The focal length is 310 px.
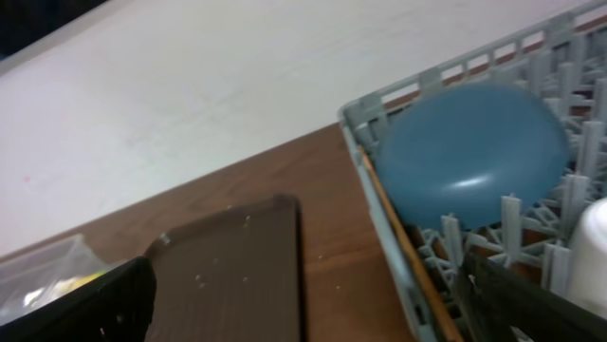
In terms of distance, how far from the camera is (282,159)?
639 mm

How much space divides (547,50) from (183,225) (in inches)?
26.33

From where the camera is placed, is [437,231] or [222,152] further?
[222,152]

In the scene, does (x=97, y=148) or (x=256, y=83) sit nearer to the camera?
(x=256, y=83)

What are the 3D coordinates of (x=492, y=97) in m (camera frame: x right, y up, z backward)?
(0.207, 0.078, -0.329)

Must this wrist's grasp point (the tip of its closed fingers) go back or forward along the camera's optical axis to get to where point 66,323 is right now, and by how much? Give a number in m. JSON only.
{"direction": "back", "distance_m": 0.033}

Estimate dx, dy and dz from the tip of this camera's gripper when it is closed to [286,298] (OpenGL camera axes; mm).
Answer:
(-17, -125, -286)

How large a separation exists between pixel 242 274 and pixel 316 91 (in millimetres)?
371

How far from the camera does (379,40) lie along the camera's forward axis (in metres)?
0.565

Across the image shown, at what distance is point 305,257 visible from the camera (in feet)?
1.379

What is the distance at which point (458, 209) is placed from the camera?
28.8 cm

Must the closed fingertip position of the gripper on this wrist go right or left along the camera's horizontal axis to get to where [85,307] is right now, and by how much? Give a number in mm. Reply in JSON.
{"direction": "left", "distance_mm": 47}

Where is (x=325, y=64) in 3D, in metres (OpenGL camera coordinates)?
(0.048, 0.201, -0.586)

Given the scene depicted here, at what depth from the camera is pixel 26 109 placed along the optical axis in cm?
61.7

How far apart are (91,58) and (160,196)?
12.76 inches

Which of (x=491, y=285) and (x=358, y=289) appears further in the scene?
(x=358, y=289)

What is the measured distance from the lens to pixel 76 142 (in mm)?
660

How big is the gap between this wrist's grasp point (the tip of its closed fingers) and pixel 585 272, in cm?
22.5

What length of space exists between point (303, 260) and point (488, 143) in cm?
26.2

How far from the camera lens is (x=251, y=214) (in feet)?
1.759

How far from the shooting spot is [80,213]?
77.9 centimetres

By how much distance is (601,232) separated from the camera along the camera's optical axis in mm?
199

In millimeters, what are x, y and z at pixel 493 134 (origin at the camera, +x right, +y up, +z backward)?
(187, 34, -297)

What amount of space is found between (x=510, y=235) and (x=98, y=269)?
2.001 feet

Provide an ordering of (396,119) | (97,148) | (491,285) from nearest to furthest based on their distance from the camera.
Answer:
(491,285), (396,119), (97,148)

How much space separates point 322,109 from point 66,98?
51.2 centimetres

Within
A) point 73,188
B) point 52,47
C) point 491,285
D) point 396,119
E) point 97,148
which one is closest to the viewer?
point 491,285
